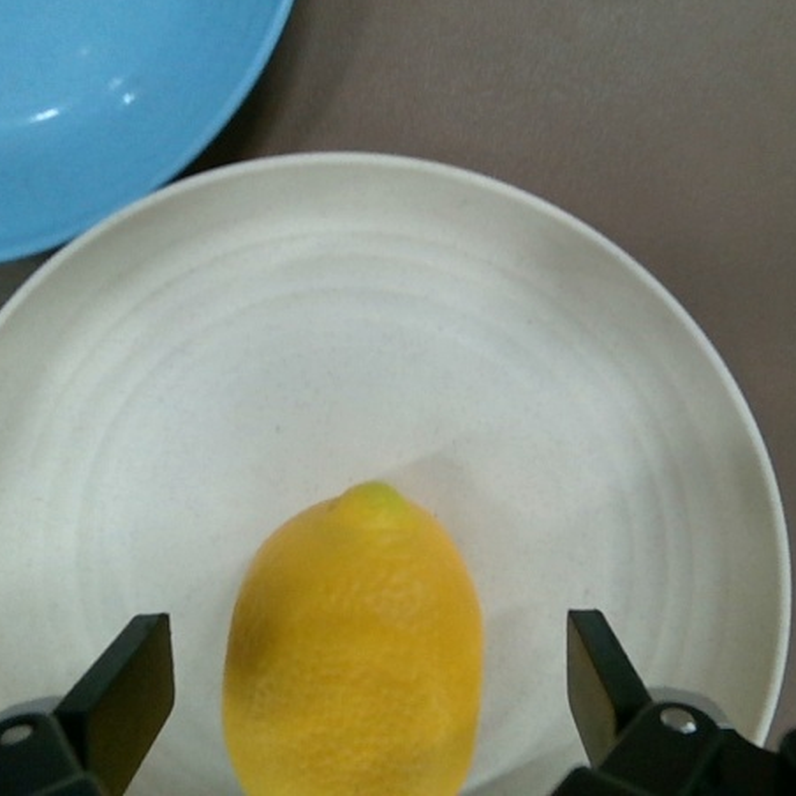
Operator: I want to know the distance between the gripper fingertips and the lemon.
Robot: 0.8 inches
